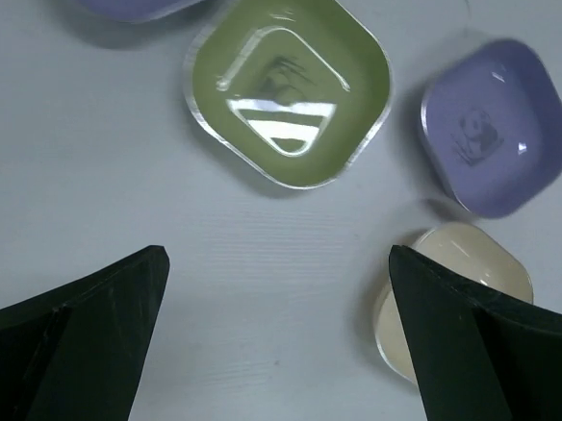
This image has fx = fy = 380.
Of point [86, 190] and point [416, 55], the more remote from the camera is point [416, 55].
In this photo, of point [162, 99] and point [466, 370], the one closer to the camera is point [466, 370].
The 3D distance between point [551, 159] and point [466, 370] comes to 35 centimetres.
